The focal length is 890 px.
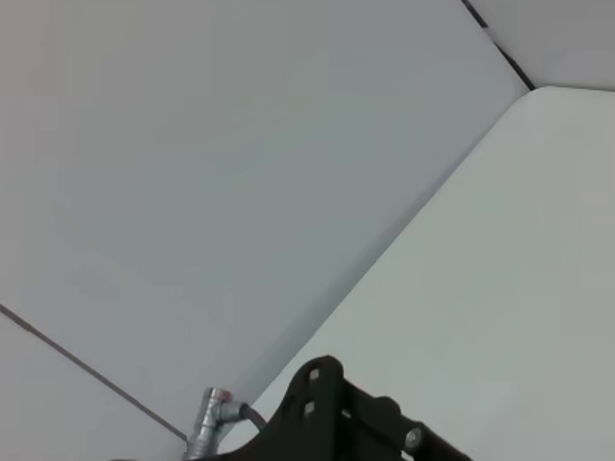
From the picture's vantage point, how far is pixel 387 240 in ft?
2.476

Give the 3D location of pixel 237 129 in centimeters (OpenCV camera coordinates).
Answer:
(-5.2, -7.6, 68.2)

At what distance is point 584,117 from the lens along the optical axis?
0.663 m

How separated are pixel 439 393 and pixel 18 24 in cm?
36.4

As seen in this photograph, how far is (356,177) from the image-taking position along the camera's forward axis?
0.728 m

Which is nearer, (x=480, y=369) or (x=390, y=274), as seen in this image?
(x=480, y=369)

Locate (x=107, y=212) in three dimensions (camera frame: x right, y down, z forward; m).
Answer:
(-0.145, -0.013, 0.660)

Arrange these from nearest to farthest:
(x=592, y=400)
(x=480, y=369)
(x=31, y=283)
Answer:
(x=592, y=400)
(x=480, y=369)
(x=31, y=283)

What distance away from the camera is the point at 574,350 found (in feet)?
1.654

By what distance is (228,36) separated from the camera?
662 mm

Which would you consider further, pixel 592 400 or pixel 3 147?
pixel 3 147

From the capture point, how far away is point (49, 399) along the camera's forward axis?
68.2 cm

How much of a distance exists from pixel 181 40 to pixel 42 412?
0.295m

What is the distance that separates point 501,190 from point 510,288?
0.113 m

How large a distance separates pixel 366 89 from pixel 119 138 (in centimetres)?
19.8

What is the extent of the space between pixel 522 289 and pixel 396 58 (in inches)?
9.34

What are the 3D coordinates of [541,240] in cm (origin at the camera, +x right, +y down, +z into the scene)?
(15.7, 0.7, 59.6)

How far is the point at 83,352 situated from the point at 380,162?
276mm

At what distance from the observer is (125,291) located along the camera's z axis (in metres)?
0.681

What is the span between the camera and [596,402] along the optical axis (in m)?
0.468

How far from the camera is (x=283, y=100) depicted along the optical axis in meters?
0.690

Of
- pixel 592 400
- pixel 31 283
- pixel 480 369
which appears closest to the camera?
pixel 592 400

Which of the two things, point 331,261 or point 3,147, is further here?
point 331,261
